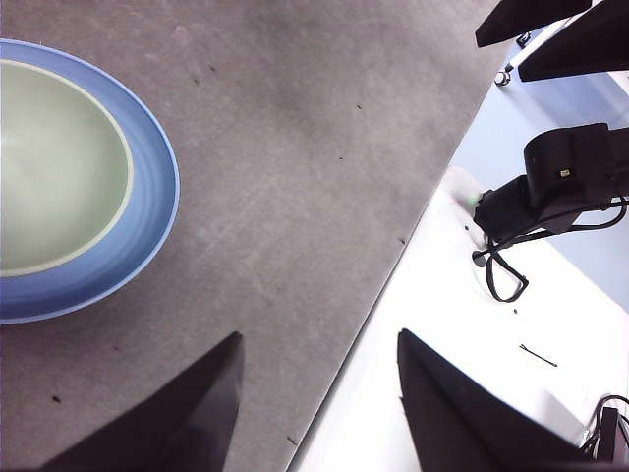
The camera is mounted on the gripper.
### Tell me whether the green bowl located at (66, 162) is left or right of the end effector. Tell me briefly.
In this image, the green bowl located at (66, 162) sits on the gripper's left.

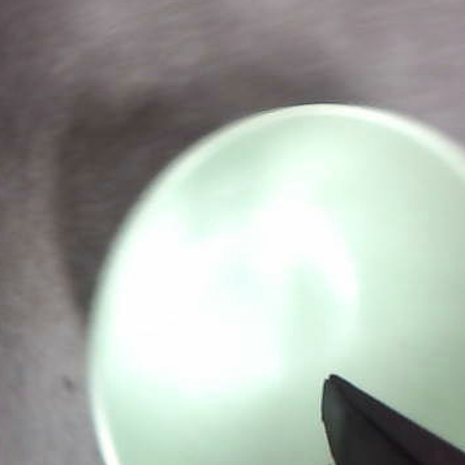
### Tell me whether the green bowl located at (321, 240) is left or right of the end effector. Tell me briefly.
In this image, the green bowl located at (321, 240) sits on the gripper's right.

